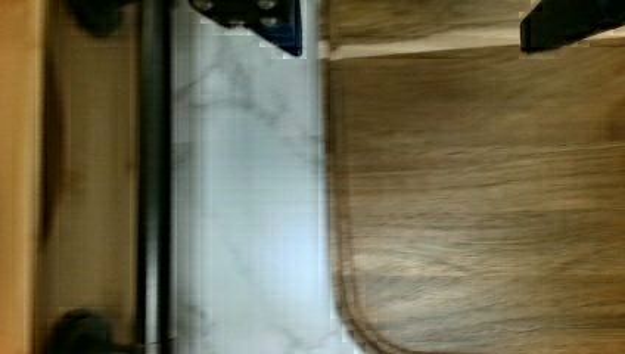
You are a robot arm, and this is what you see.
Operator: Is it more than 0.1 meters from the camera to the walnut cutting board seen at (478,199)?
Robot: Yes.
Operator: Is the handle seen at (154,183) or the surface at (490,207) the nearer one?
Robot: handle seen at (154,183)
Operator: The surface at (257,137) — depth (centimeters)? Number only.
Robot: 35.0
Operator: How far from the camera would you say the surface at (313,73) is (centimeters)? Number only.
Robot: 35.1
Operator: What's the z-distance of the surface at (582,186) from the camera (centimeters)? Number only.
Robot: 29.7
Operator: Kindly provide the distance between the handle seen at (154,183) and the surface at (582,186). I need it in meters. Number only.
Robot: 0.268
